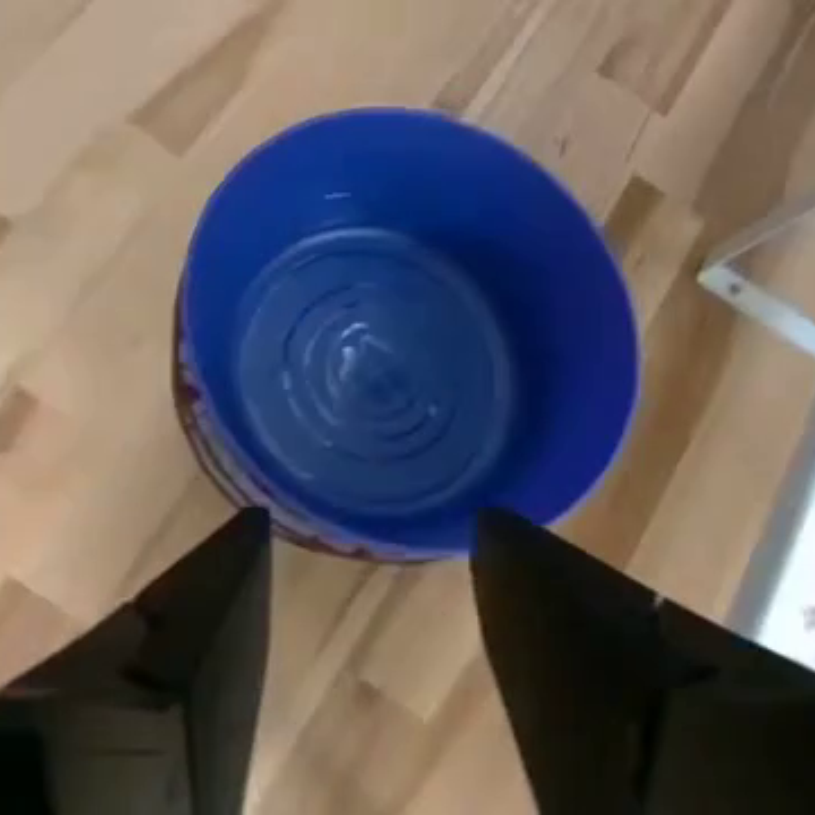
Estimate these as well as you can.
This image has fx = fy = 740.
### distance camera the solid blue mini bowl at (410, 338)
21.0 centimeters

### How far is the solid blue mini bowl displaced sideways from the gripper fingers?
right: 1.9 centimeters

